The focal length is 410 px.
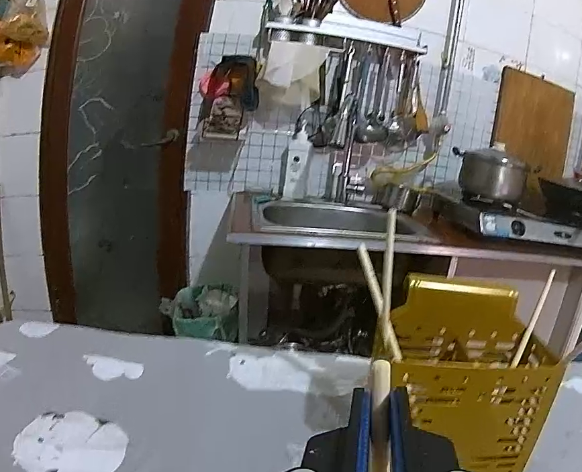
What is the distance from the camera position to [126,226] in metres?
1.570

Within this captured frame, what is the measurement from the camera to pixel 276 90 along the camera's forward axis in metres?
1.334

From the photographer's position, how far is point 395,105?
1479mm

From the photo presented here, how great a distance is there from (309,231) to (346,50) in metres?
0.763

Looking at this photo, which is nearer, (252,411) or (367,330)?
(252,411)

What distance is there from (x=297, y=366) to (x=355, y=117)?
1170mm

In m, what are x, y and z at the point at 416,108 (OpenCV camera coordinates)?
(0.452, -0.497, 1.475)

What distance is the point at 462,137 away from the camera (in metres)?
1.580

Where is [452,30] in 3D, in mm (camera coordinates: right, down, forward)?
(598, -865, 1455)

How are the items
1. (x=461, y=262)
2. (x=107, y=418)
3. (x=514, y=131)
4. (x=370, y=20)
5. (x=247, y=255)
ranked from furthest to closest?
(x=514, y=131), (x=370, y=20), (x=461, y=262), (x=247, y=255), (x=107, y=418)

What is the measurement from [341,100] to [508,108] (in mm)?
738

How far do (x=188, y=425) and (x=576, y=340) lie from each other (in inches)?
58.44

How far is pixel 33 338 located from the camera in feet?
1.501

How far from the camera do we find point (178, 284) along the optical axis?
1627 millimetres

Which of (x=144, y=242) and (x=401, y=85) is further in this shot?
(x=144, y=242)

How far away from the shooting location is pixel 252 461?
0.321 meters

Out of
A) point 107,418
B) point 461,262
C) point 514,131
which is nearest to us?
point 107,418

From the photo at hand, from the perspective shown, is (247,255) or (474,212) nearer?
(247,255)

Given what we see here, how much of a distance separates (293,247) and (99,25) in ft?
3.886

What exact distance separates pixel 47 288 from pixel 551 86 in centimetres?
237.7

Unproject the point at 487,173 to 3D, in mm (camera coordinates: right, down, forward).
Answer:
(632, -224, 1253)

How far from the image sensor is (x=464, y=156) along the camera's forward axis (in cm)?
132.0

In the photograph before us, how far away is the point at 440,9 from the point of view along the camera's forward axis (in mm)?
1433
